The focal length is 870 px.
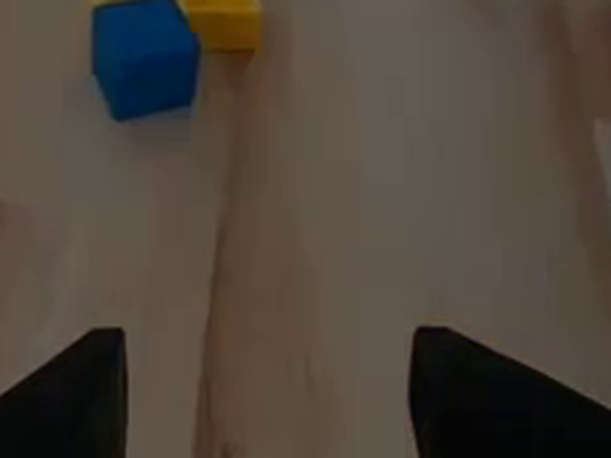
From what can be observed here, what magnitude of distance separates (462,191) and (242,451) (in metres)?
0.128

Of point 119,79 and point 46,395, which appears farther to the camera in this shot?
point 119,79

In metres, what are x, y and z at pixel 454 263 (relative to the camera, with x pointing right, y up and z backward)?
(0.048, -0.011, -0.296)

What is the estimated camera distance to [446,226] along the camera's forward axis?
305 mm

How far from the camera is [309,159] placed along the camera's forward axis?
311 millimetres

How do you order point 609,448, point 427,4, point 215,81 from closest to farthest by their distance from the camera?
point 609,448 < point 215,81 < point 427,4

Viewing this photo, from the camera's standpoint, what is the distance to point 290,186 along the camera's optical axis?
0.302 meters

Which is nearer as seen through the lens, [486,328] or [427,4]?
[486,328]

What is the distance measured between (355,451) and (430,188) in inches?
4.13

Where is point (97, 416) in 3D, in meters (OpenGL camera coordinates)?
(-0.021, -0.019, -0.085)

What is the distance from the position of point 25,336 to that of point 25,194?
5.4 cm

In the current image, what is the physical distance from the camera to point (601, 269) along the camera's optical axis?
1.006 ft

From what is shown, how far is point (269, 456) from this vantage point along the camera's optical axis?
242 millimetres

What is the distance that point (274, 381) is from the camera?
10.07 inches

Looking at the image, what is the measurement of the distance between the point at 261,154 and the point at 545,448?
9.41 inches

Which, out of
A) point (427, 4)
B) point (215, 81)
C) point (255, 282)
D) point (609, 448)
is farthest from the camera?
point (427, 4)

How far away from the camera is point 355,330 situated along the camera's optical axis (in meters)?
0.272

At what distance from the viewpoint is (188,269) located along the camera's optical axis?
0.273m

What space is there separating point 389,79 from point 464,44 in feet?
0.141

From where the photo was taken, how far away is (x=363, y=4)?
0.370 m

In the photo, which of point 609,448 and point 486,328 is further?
point 486,328

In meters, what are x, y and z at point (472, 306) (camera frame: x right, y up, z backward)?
(0.052, -0.025, -0.286)

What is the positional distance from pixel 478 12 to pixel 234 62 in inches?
4.49
